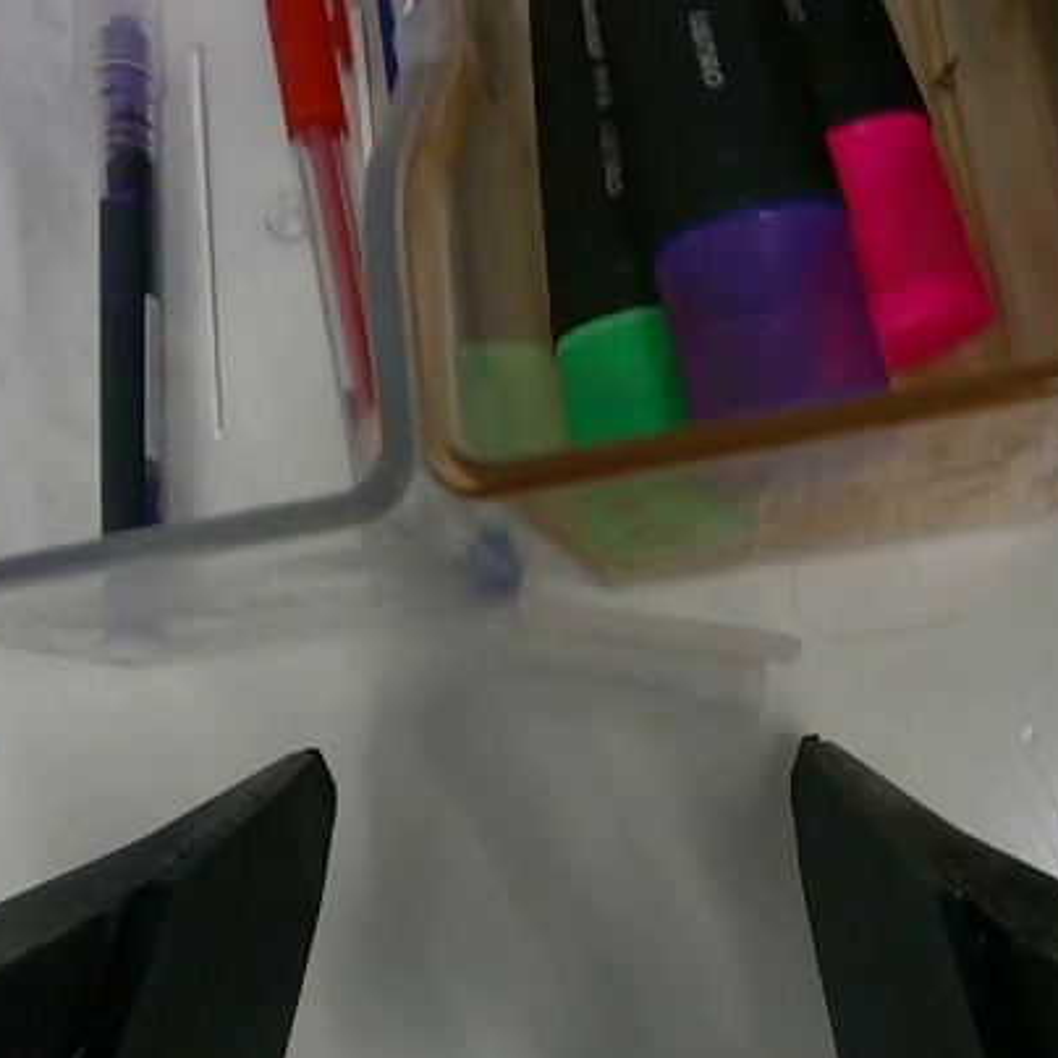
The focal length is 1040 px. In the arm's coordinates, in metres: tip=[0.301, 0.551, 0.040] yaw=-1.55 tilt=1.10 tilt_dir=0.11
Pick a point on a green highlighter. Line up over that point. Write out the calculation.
Green highlighter: pixel (624, 394)
Spot straight below the gripper: (572, 774)
Error right in the image ≈ 0.013 m
Error up in the image ≈ 0.049 m
Image right, in the arm's axes = (cos(yaw), sin(yaw)) = (cos(-1.55), sin(-1.55)) = (0.021, -1.000)
Image up, in the arm's axes = (-sin(yaw), cos(yaw)) = (1.000, 0.021)
Move = error right × image right + error up × image up = 0.013 × (0.021, -1.000) + 0.049 × (1.000, 0.021) = (0.049, -0.012) m
Target = tip + move = (0.301, 0.551) + (0.049, -0.012) = (0.350, 0.539) m
Distance to move = √(0.049² + (-0.012)²) = 0.050 m
Already lined up (within 0.02 m)? 0.050 ≥ 0.02, so no
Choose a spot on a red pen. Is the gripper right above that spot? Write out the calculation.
Red pen: pixel (305, 40)
Spot straight below the gripper: (572, 774)
Error right in the image ≈ -0.043 m
Error up in the image ≈ 0.125 m
Image right, in the arm's axes = (cos(yaw), sin(yaw)) = (cos(-1.55), sin(-1.55)) = (0.021, -1.000)
Image up, in the arm's axes = (-sin(yaw), cos(yaw)) = (1.000, 0.021)
Move = error right × image right + error up × image up = -0.043 × (0.021, -1.000) + 0.125 × (1.000, 0.021) = (0.124, 0.046) m
Target = tip + move = (0.301, 0.551) + (0.124, 0.046) = (0.425, 0.597) m
Distance to move = √(0.124² + 0.046²) = 0.132 m
Lined up (within 0.02 m)? 0.132 ≥ 0.02, so no
